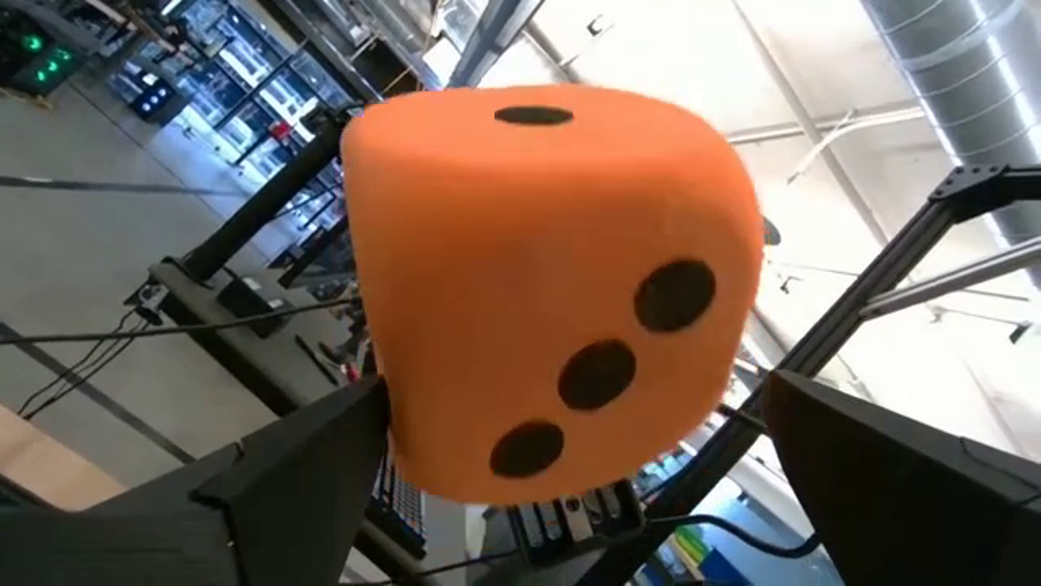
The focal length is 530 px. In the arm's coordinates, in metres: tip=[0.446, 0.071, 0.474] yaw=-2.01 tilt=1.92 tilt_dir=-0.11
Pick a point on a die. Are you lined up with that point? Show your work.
Die: at (553, 279)
Spot straight below the gripper: (524, 446)
Gap right in the picture ~ -0.016 m (measured in the arm's xy plane; from this camera angle, the point appears right of the landing spot)
Gap up in the picture ~ -0.024 m (measured in the arm's xy plane; from this camera angle, the point appears above the landing spot)
Picture right, in the arm's axes = (cos(yaw), sin(yaw)) = (cos(-2.01), sin(-2.01)) = (-0.425, -0.905)
Picture up, in the arm's axes = (-sin(yaw), cos(yaw)) = (0.905, -0.425)
Move = gap right * picture right + gap up * picture up = -0.016 * (-0.425, -0.905) + (-0.024) * (0.905, -0.425) = (-0.015, 0.025) m
Target = tip + move = (0.446, 0.071) + (-0.015, 0.025) = (0.431, 0.096) m
Length of the move = sqrt((-0.015)**2 + 0.025**2) = 0.029 m
Lined up (within 0.02 m)? 0.029 >= 0.02, so no
